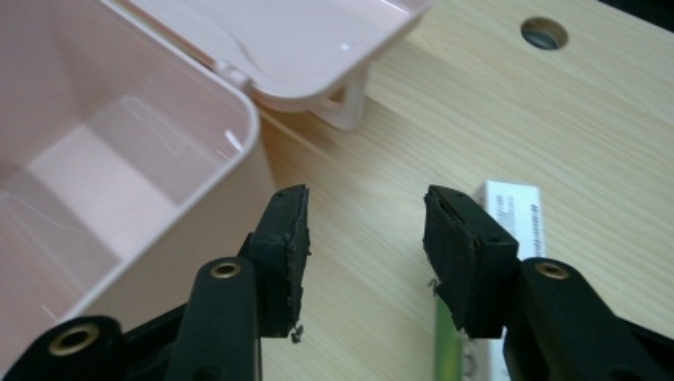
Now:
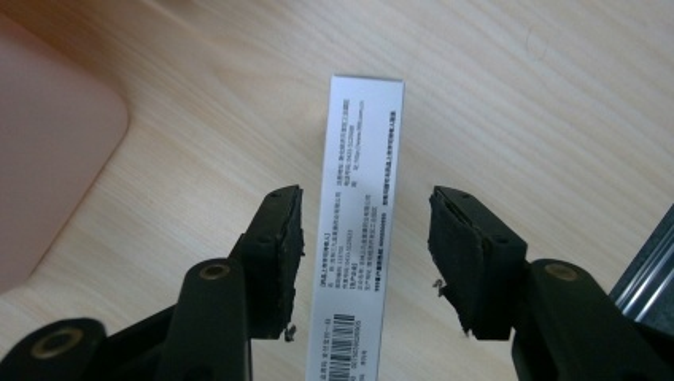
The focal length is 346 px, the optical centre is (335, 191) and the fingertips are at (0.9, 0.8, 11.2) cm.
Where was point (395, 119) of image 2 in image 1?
[536, 210]
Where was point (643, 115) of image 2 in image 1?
out of view
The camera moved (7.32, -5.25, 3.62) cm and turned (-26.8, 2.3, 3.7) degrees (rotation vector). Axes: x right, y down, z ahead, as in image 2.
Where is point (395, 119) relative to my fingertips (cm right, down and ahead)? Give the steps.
Same point in image 1: (536, 210)
Lens distortion: small
Corrected for the turn = (536, 210) rotated by (26.8, -2.3, -3.7) degrees = (532, 27)
Disparity in x = 532 − 395 = 137 px
Pixels from centre = 532 − 335 = 197 px
Depth = (focal length × move right − pixels from centre × move ahead) ÷ disparity = (346 × 7.32 − 197 × 3.62) ÷ 137 = (2532.72 − 713.14) ÷ 137 = 1819.58 ÷ 137 = 13.3 cm
Right of the camera = (x − centre x) × depth ÷ focal length = (395 − 335) × 13.3 ÷ 346 = 2.3 cm
Down from the camera = (y − centre y) × depth ÷ focal length = (119 − 191) × 13.3 ÷ 346 = -2.8 cm
Offset = (right, down, depth) − fingertips = (2.3, -2.8, 13.3) − (0.9, 0.8, 11.2) = (1.4, -3.6, 2.1) cm
Between the fingers? no
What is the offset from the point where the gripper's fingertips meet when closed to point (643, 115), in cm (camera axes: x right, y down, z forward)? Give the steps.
Same point in image 1: out of view, so can't triangulate
Estimated depth ≈ 22.9 cm
Right of the camera ≈ 20.6 cm
Down from the camera ≈ -5.1 cm
Offset = (right, down, depth) − fingertips = (20.6, -5.1, 22.9) − (0.9, 0.8, 11.2) = (19.7, -5.9, 11.7) cm
Between the fingers? no
